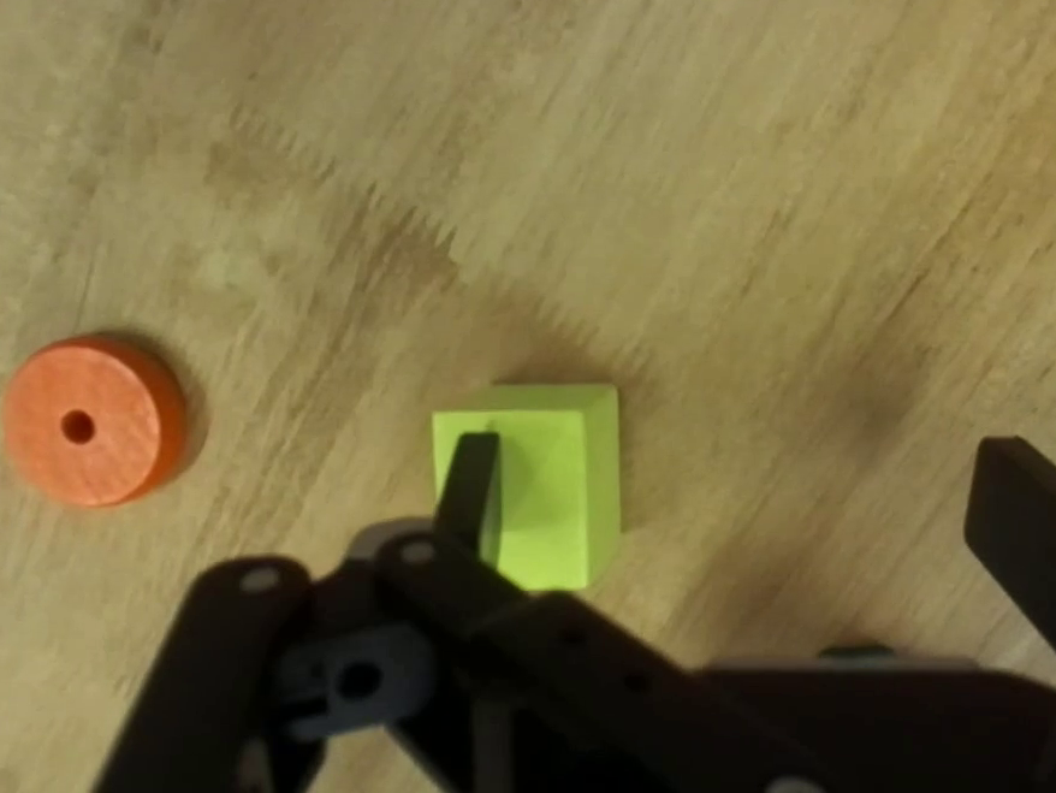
the orange disc how wide
Report lengths in metres. Leave out the unit.
Answer: 0.038
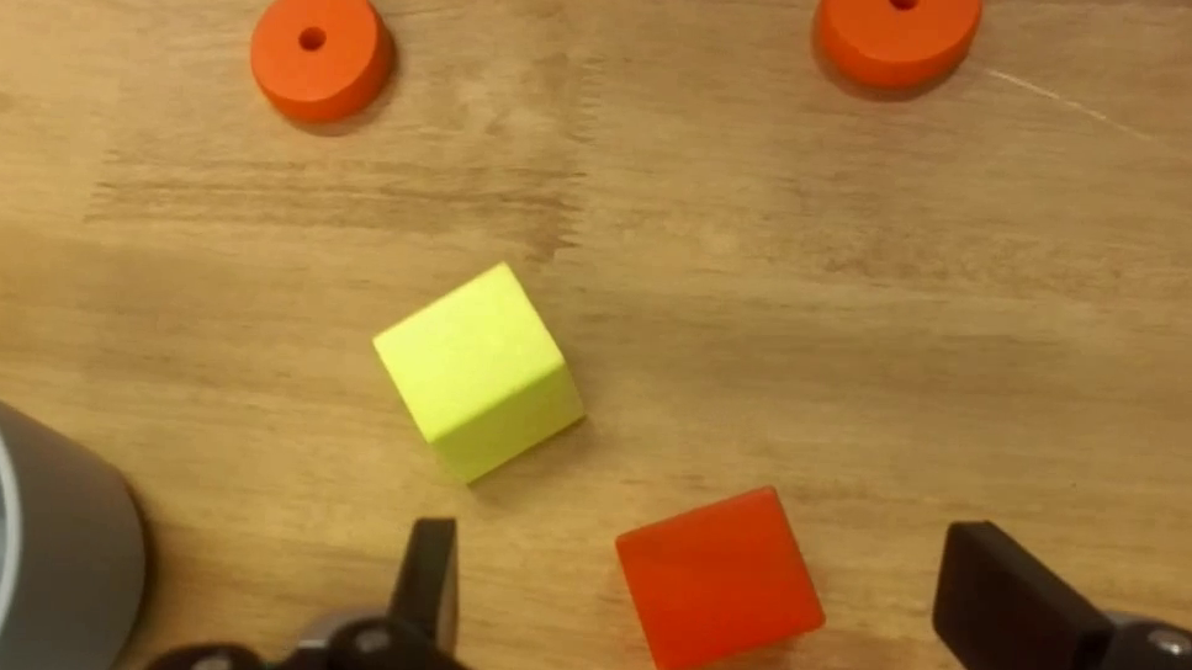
the orange block seen at (713,562) how wide
Report lengths in metres. Leave out the unit.
Answer: 0.032
